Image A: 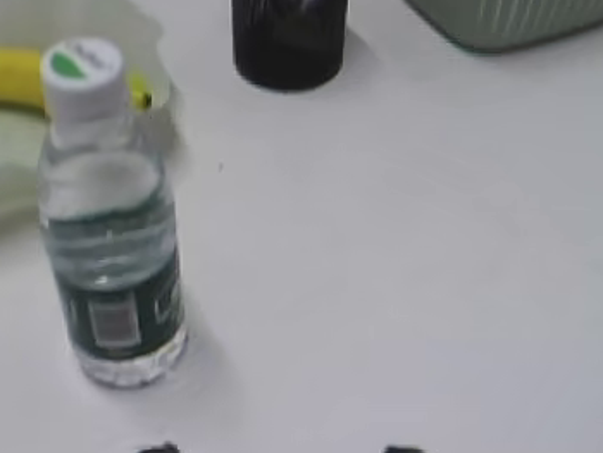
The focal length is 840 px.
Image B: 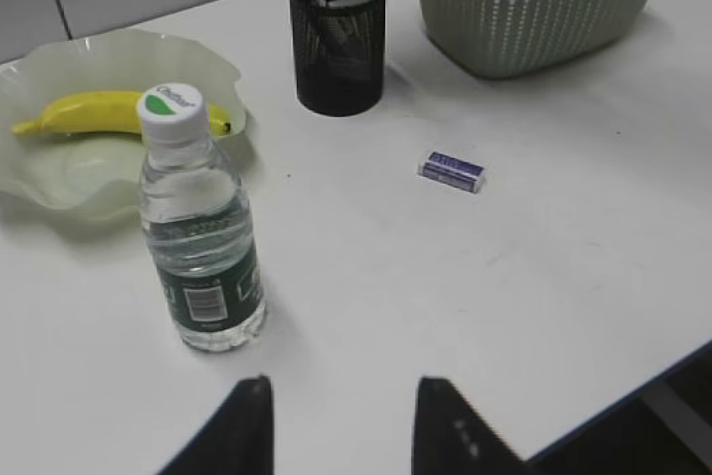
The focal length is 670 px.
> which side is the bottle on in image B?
left
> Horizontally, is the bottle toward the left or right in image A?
left
